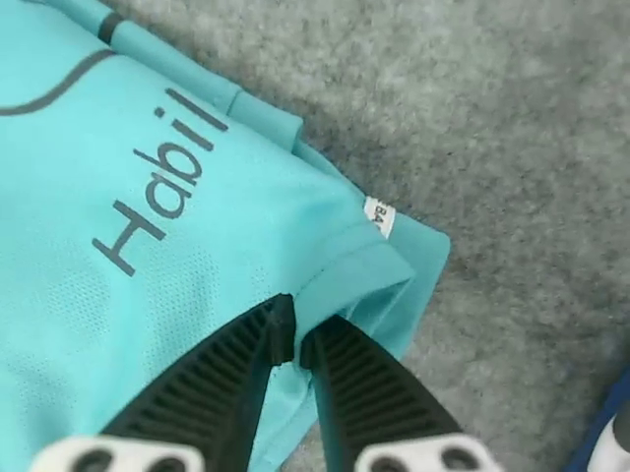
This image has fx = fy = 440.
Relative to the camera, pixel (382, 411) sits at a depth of 0.089 m.
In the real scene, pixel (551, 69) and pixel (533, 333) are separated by 0.091 m, point to point.
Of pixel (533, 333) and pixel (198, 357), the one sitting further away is pixel (533, 333).
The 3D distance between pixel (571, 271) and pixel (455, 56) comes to 0.084 m.
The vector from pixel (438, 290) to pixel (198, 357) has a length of 0.089 m.
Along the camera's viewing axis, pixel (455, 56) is 0.141 m out.
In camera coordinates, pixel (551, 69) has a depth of 0.143 m.
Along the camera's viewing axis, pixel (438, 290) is 0.157 m out.
